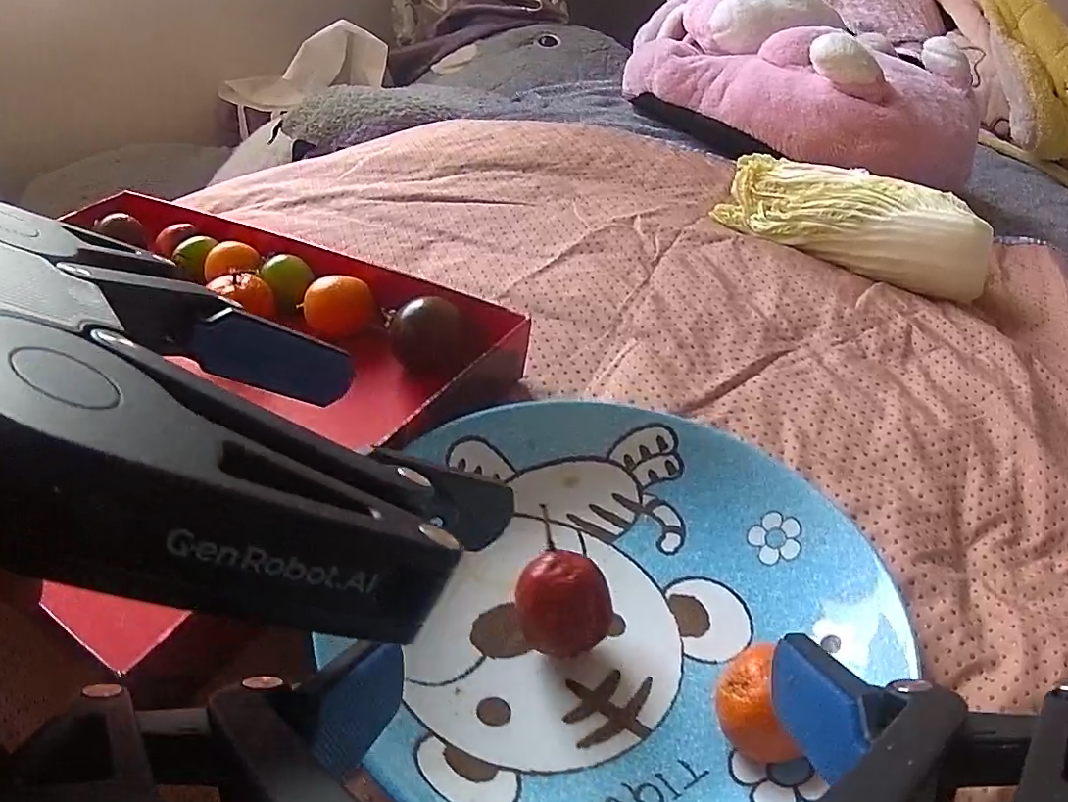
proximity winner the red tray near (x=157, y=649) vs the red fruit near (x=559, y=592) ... red tray
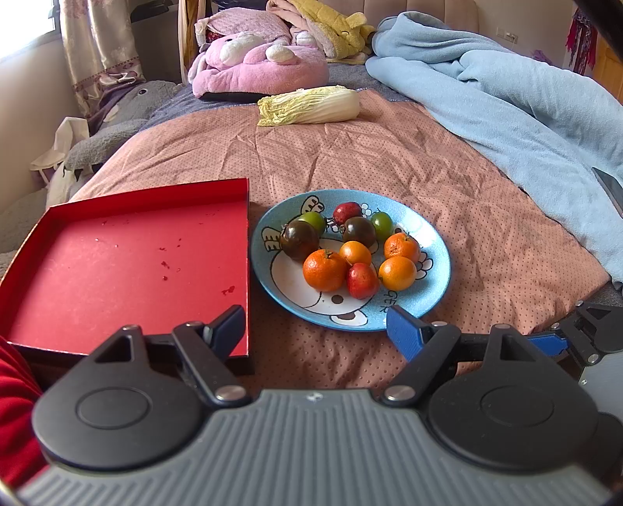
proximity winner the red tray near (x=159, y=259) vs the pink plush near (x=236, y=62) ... red tray
